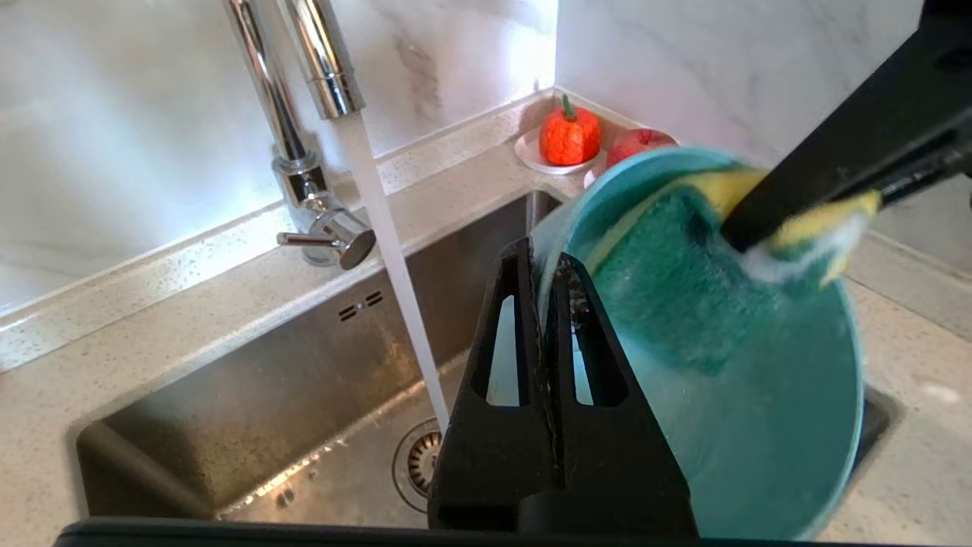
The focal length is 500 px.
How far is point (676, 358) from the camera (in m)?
0.175
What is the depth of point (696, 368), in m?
0.174
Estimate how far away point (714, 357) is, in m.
0.172
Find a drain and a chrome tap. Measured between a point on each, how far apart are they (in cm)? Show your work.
Drain: pixel (416, 453), depth ≈ 59.8 cm
Chrome tap: pixel (336, 236), depth ≈ 43.3 cm
Offset across the image ≈ 24.8 cm
Depth offset = 59.8 - 43.3 = 16.5 cm
Total distance = √(offset across the image² + depth offset²) = √(24.8² + 16.5²) = 29.8 cm
